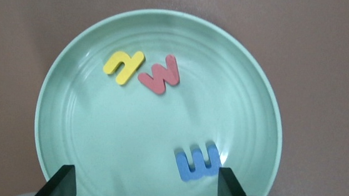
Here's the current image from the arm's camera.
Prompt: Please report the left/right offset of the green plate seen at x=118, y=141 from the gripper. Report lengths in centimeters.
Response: For the green plate seen at x=118, y=141: 3.0 cm left.

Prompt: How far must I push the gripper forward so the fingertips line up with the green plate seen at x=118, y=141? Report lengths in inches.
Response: Close to 2.2 in.

